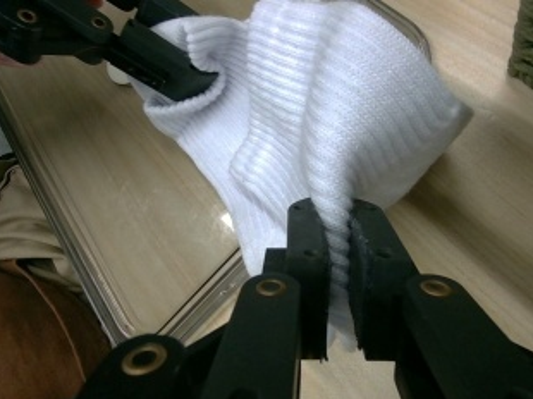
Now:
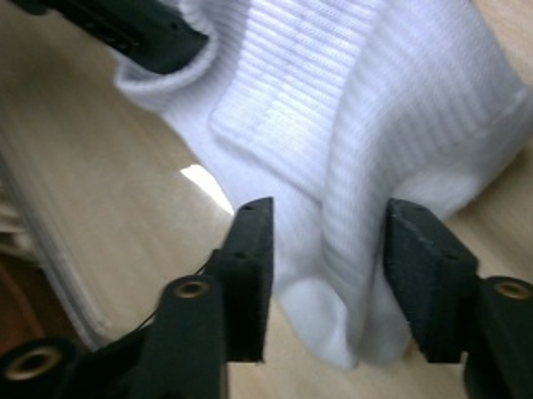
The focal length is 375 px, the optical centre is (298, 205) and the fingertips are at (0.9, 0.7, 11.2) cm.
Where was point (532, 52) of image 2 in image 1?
[479, 80]
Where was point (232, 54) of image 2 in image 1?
[237, 84]
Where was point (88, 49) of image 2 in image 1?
[117, 96]
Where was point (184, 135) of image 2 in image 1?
[197, 161]
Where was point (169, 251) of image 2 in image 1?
[185, 264]
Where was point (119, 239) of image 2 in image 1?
[143, 256]
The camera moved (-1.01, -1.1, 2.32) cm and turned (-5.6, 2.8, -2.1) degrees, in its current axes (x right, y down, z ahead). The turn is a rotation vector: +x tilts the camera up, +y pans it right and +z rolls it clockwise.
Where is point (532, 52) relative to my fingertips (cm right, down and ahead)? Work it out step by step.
Same point in image 1: (479, 80)
Lens distortion: small
Without the rotation = (479, 80) rotated by (5.6, -2.8, 2.1) degrees = (468, 48)
Disparity in x = 468 − 532 = -64 px
Pixels from centre = 468 − 298 = 170 px
Depth = (focal length × move right − pixels from centre × move ahead) / disparity = (375 × (-1.01) − 170 × 2.32) / (-64) = (-378.75 − 394.4) / (-64) = -773.15 / (-64) = 12.1 cm
Right of the camera = (x − centre x) × depth / focal length = (532 − 298) × 12.1 / 375 = 7.6 cm
Down from the camera = (y − centre y) × depth / focal length = (52 − 205) × 12.1 / 375 = -4.9 cm
Offset = (right, down, depth) − fingertips = (7.6, -4.9, 12.1) − (0.9, 0.7, 11.2) = (6.7, -5.6, 0.9) cm
Is that point where the fingertips would close? no
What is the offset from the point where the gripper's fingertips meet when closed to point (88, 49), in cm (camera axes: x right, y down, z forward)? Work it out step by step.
Same point in image 1: (117, 96)
Lens distortion: small
Without the rotation = (117, 96) rotated by (5.6, -2.8, 2.1) degrees = (92, 44)
Disparity in y = 44 − 49 = -5 px, too small to triangulate
Depth by eye ≈ 18.3 cm
Right of the camera ≈ -10.4 cm
Down from the camera ≈ -7.7 cm
Offset = (right, down, depth) − fingertips = (-10.4, -7.7, 18.3) − (0.9, 0.7, 11.2) = (-11.3, -8.4, 7.1) cm
Is that point where the fingertips would close? no
